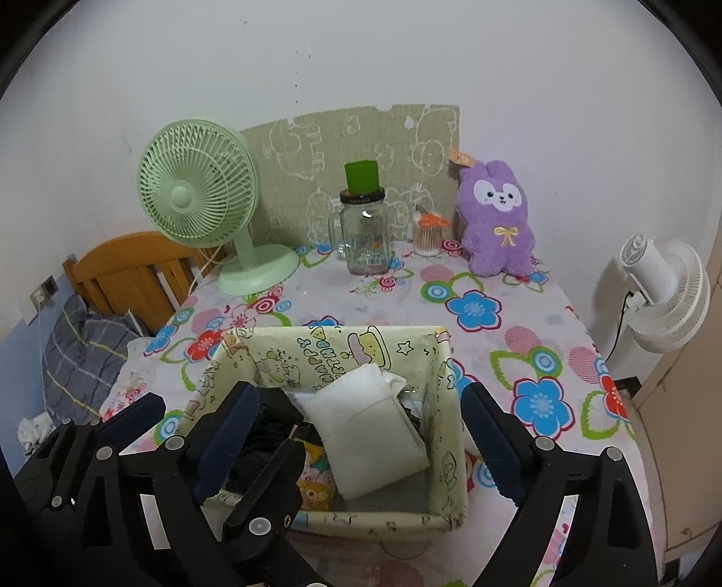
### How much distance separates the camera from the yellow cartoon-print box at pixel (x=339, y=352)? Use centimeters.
24.1 cm

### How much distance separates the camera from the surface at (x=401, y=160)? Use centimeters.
47.9 cm

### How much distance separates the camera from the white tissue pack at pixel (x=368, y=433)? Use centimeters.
18.2 cm

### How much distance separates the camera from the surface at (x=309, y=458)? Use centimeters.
20.3 cm

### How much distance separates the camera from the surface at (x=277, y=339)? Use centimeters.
23.8 cm

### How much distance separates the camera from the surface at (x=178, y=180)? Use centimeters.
30.0 cm

